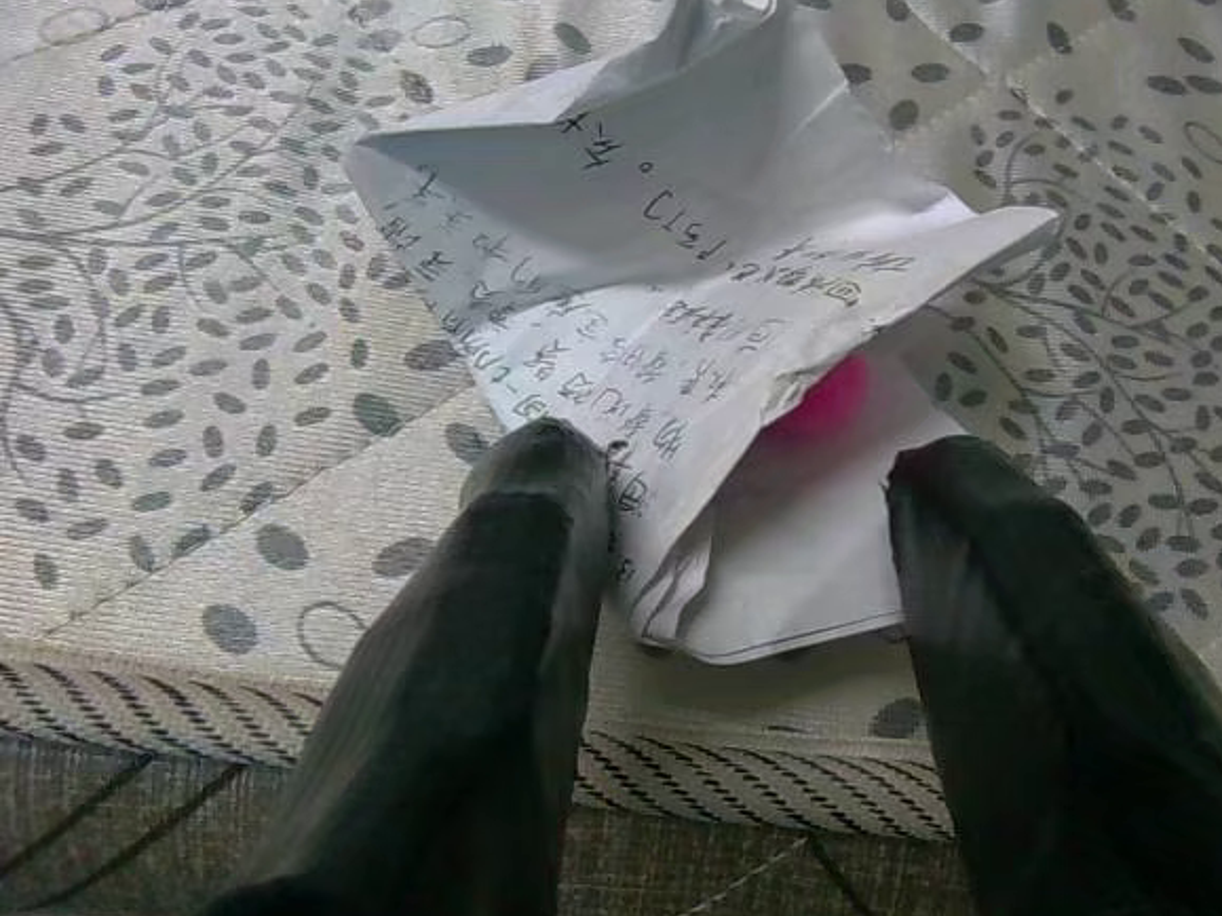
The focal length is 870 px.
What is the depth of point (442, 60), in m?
0.15
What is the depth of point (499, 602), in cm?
6.4
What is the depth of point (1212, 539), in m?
0.13
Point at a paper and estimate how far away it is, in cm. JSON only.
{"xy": [655, 235], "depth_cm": 13.1}
